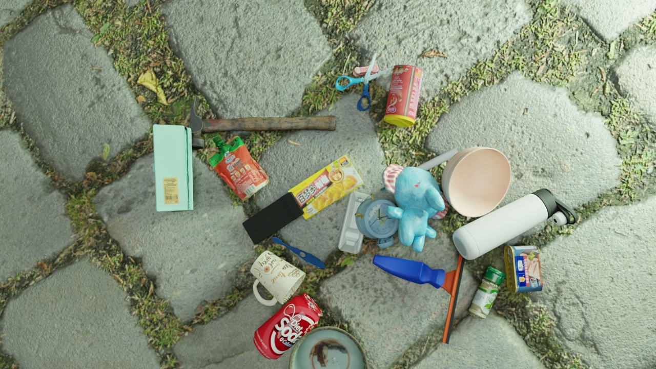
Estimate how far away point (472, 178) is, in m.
0.94
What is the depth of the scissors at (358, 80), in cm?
104.1
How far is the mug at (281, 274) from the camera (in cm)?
101.1
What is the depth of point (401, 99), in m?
0.99
